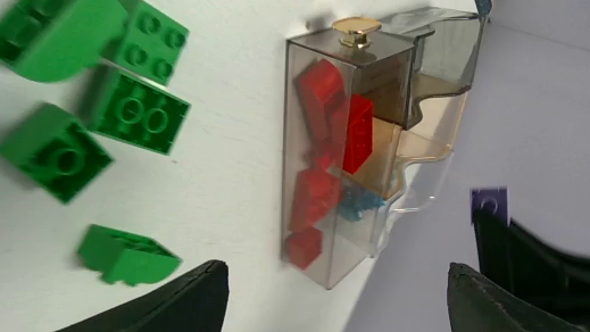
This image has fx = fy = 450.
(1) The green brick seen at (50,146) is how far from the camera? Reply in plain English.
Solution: As far as I can tell, the green brick seen at (50,146) is 20 cm from the camera.
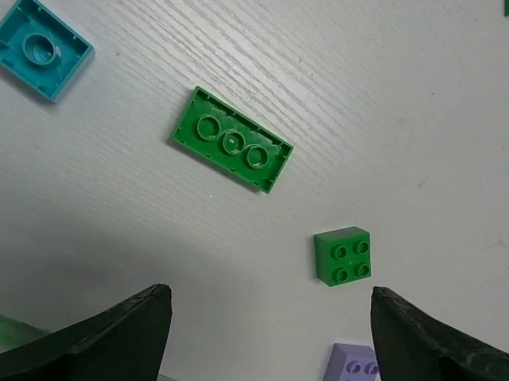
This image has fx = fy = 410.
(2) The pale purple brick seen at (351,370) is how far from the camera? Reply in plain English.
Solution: As far as I can tell, the pale purple brick seen at (351,370) is 29 cm from the camera.
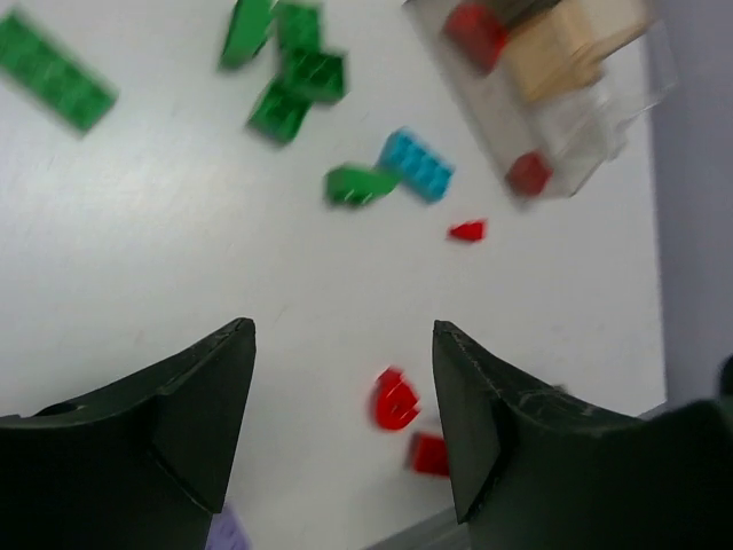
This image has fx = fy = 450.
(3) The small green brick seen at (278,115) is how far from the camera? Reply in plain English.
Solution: As far as I can tell, the small green brick seen at (278,115) is 31 cm from the camera.
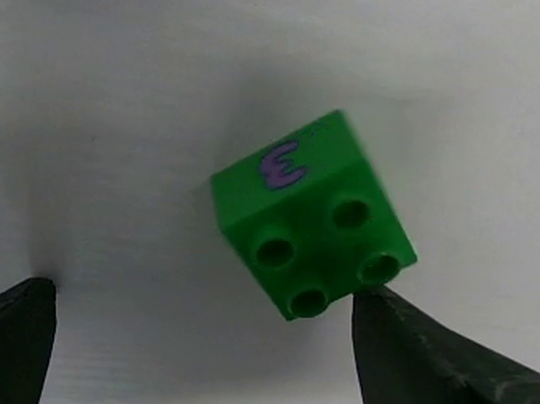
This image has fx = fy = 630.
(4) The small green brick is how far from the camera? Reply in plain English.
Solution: As far as I can tell, the small green brick is 12 cm from the camera.
